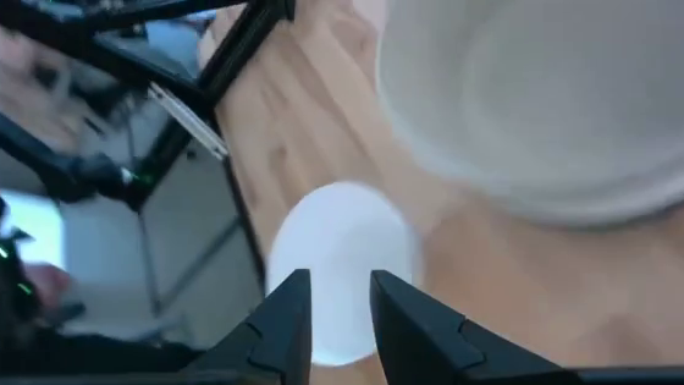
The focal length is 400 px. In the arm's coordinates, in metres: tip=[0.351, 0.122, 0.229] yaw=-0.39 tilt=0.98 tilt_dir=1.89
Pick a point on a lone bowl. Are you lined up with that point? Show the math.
Lone bowl: at (343, 275)
Spot straight below the gripper: (568, 324)
Offset right in the picture: about -0.191 m
Offset up in the picture: about 0.056 m
Picture right, in the arm's axes = (cos(yaw), sin(yaw)) = (cos(-0.39), sin(-0.39)) = (0.925, -0.380)
Picture up, in the arm's axes = (-sin(yaw), cos(yaw)) = (0.380, 0.925)
Move = offset right * picture right + offset up * picture up = -0.191 * (0.925, -0.380) + 0.056 * (0.380, 0.925) = (-0.155, 0.124) m
Goal = tip + move = (0.351, 0.122) + (-0.155, 0.124) = (0.196, 0.246) m
Length of the move = sqrt((-0.155)^2 + 0.124^2) = 0.198 m
Lined up (within 0.02 m)? 0.198 >= 0.02, so no
